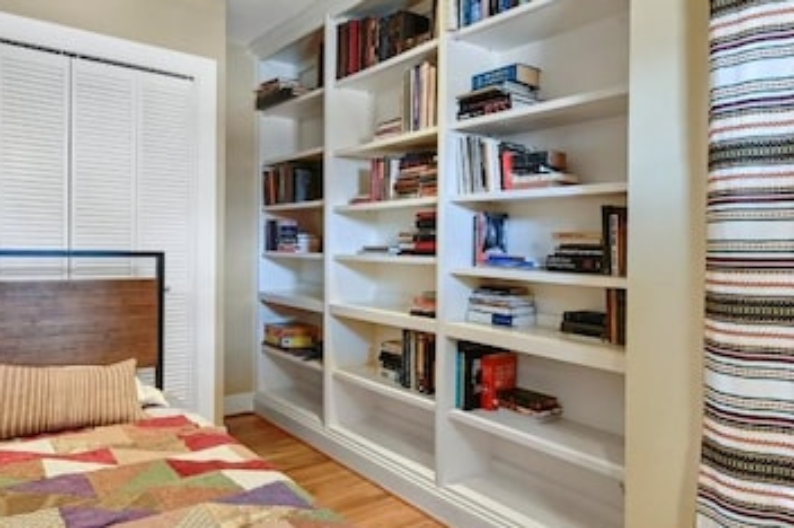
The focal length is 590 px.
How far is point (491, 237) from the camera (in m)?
2.445
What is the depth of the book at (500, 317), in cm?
231.1
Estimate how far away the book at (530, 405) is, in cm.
229.3
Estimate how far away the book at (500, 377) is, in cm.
238.3
